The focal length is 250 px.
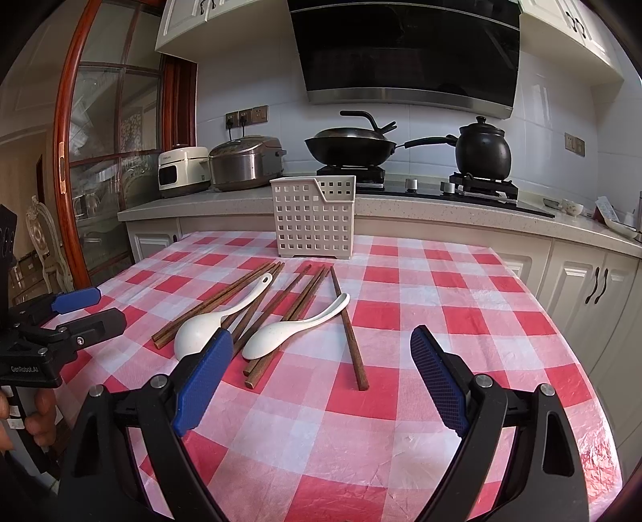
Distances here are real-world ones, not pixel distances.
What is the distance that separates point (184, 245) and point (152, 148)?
3.243ft

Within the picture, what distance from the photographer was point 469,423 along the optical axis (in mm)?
54

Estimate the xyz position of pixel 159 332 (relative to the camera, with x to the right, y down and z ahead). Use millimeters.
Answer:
(-200, 82, 249)

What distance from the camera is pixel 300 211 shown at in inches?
16.97

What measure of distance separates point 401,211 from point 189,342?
0.470 meters

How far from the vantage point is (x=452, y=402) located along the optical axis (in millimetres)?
67

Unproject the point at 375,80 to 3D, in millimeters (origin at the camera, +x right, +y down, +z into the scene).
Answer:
(213, -739, 773)

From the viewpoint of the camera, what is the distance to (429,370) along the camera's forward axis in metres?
0.091

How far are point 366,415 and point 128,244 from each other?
137.2 cm

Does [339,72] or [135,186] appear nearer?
[339,72]

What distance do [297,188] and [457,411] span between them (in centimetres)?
40.9

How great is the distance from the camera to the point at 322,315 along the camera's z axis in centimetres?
28.3

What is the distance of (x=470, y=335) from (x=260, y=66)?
1.401 meters

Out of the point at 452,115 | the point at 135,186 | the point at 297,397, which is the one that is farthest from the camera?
the point at 135,186

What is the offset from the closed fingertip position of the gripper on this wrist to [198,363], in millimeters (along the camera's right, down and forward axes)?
(-47, 0, -51)

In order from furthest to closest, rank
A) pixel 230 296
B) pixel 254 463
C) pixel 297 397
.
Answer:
pixel 230 296 → pixel 297 397 → pixel 254 463

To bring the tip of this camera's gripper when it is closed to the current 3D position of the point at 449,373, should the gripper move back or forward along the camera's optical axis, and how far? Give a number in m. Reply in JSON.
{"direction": "back", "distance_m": 0.054}

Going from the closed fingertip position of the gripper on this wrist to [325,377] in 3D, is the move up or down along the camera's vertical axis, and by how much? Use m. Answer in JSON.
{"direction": "down", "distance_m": 0.063}

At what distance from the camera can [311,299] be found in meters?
0.328

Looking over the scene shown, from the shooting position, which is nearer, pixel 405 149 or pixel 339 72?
pixel 339 72

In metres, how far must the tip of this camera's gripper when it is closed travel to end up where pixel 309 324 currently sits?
0.136

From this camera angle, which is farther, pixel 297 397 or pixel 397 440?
pixel 297 397

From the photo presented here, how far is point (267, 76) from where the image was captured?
962mm

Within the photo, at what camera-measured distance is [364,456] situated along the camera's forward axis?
0.131m

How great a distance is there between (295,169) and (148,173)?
849 millimetres

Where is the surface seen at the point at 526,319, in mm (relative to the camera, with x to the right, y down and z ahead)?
(276, 73, 244)

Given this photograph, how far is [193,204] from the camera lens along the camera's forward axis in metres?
0.650
